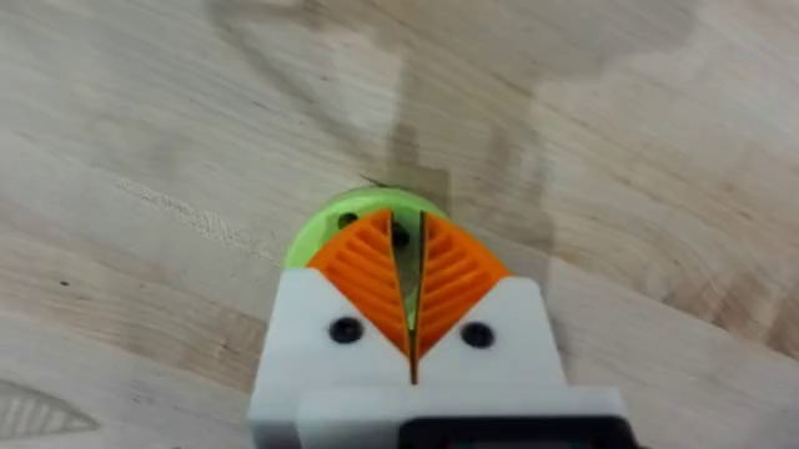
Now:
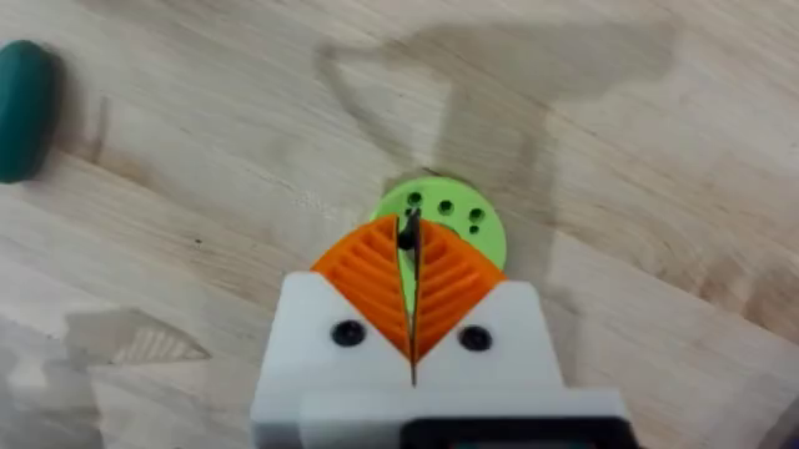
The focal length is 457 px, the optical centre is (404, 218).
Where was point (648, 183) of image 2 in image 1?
[654, 187]
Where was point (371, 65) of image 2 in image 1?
[280, 37]
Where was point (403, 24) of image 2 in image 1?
out of view
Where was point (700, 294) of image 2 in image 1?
[715, 321]
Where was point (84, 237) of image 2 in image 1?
out of view
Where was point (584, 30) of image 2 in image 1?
out of view
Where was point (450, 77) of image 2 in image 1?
[390, 52]
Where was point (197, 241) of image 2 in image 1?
[63, 283]
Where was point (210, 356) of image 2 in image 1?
[98, 425]
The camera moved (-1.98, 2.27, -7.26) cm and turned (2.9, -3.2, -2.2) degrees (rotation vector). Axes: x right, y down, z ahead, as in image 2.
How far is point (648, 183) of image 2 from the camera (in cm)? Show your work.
Match in image 1: (654, 187)
Lens distortion: small
With the camera's turn undone = (654, 187) rotated by (-2.9, 3.2, 2.2) degrees = (688, 220)
Shift in x = 688 − 648 = 40 px
Pixels from centre = 688 − 404 = 284 px
Depth = (focal length × move right − pixels from centre × move ahead) ÷ shift = (457 × (-1.98) − 284 × (-7.26)) ÷ 40 = (-904.86 − (-2061.84)) ÷ 40 = 1156.98 ÷ 40 = 28.9 cm
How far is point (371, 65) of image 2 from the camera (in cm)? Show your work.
Match in image 1: (280, 37)
Lens distortion: small
With the camera's turn undone = (280, 37) rotated by (-2.9, 3.2, 2.2) degrees = (315, 61)
Shift in x = 315 − 371 = -56 px
Pixels from centre = 315 − 404 = -89 px
Depth = (focal length × move right − pixels from centre × move ahead) ÷ shift = (457 × (-1.98) − (-89) × (-7.26)) ÷ (-56) = (-904.86 − 646.14) ÷ (-56) = -1551 ÷ (-56) = 27.7 cm
